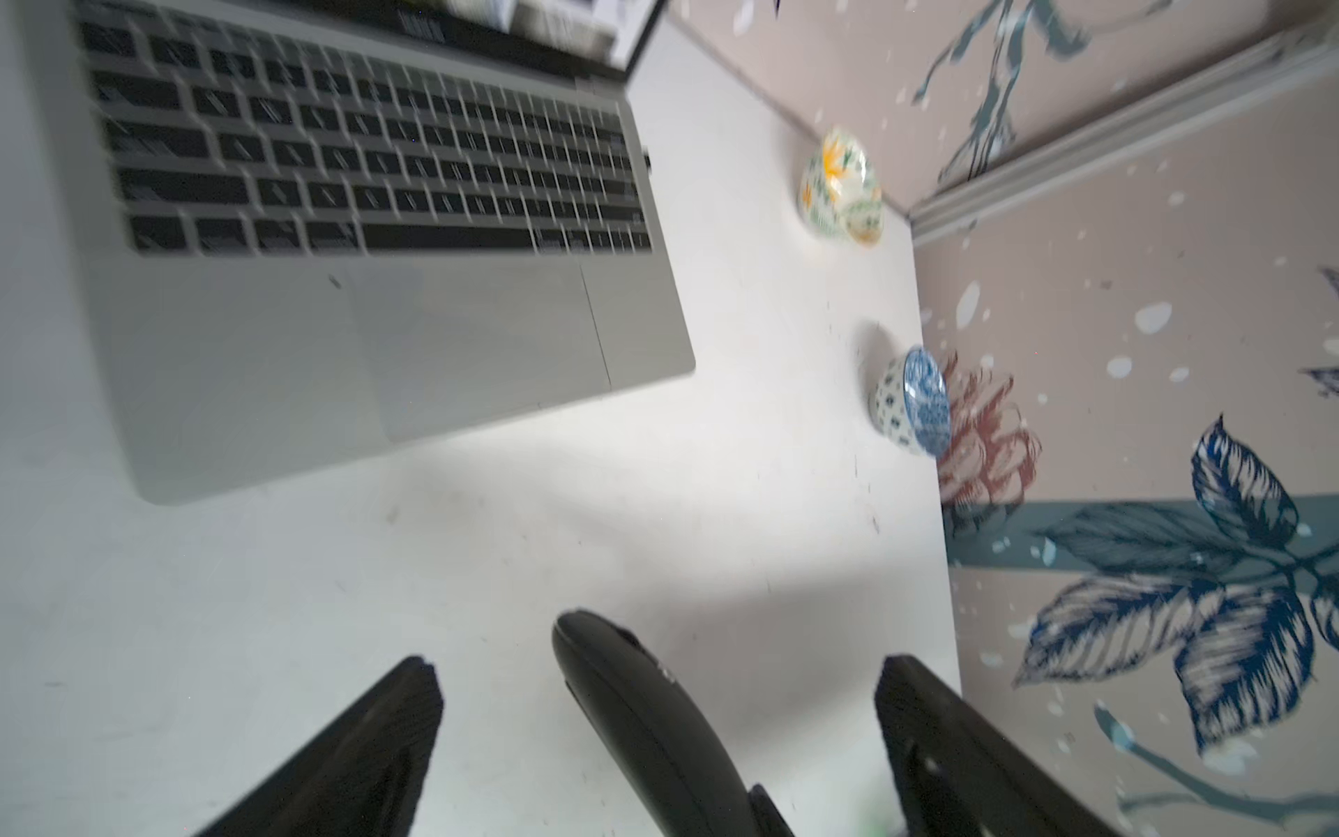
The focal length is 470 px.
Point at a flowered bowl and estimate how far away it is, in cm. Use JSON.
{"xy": [825, 210], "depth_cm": 48.5}
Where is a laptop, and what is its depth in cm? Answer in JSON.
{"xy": [365, 231], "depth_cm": 24.1}
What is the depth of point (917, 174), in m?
0.702
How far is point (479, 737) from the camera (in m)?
0.243
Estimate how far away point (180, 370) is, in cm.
19.3
